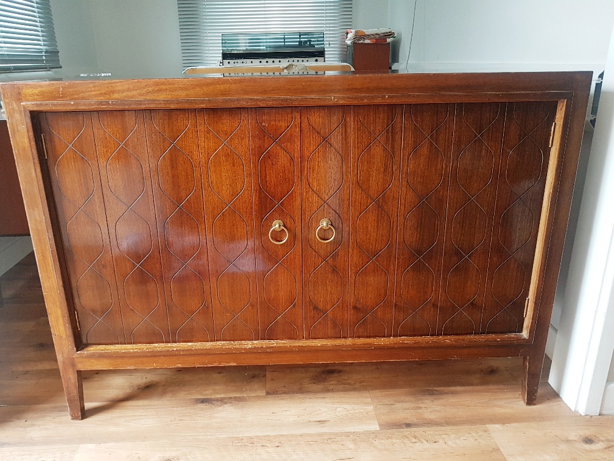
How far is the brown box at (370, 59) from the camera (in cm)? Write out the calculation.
Opposite edges: (346, 57), (390, 57)
Physical size ≈ 24.2 cm
Size in the image = 390 − 346 = 44 px
Focal length ≈ 430 px
Depth = focal length × physical size ÷ size in the image = 430 × 24.2 ÷ 44 = 236.5 cm
